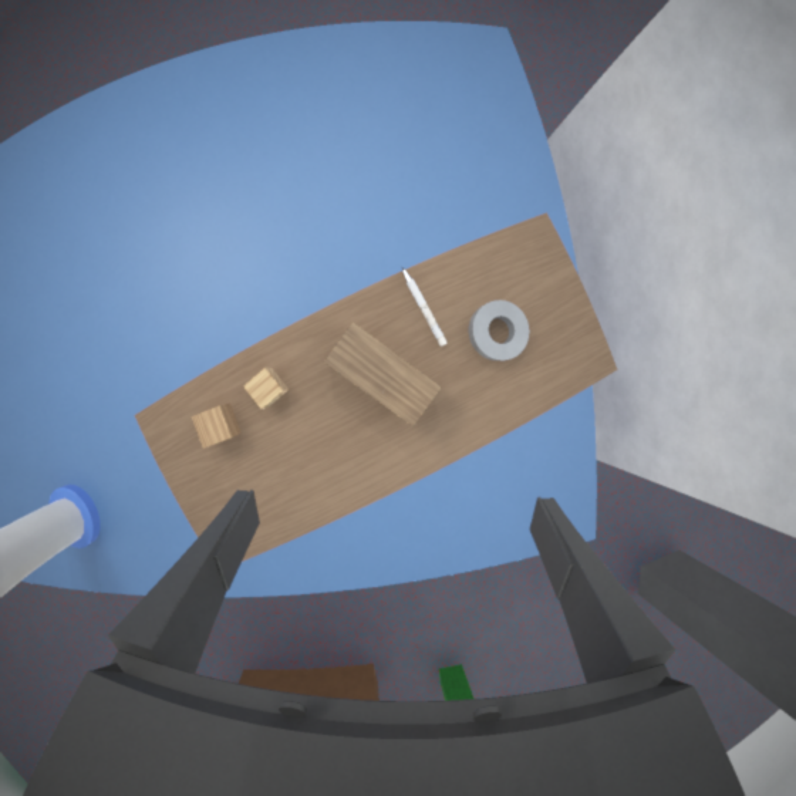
Question: Moving forward 200 mm along where it's aimed, does the hand stay short of the roll of tape at (513,324)? Answer in JSON.
Answer: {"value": true}

Question: Am I, at my fingertips, closer than 500 mm to the cube at (216,425)? Answer in JSON.
Answer: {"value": true}

Question: lateral offset of the cube at (266,388) from the gripper fingers? Measure in mm. Answer in JSON. Count right as positive.
Answer: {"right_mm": -138}

Question: sideways offset the roll of tape at (513,324) vs gripper
Measure in mm. Answer in JSON. Count right as positive.
Answer: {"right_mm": 129}

Question: gripper has to go left to reach the pen at (425,309)? Answer in JSON.
Answer: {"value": false}

Question: remaining end effector advance to the block at (383,374)? Measure in mm. Answer in JSON.
Answer: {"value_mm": 257}

Question: Could you tell me how far to the left or right the spot at (408,563) is from the fingers? Measure in mm. Answer in JSON. Use signs: + is right.
Answer: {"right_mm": 12}

Question: In order to align with the block at (383,374), should the arm translate left or right? Answer in JSON.
Answer: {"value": "left"}

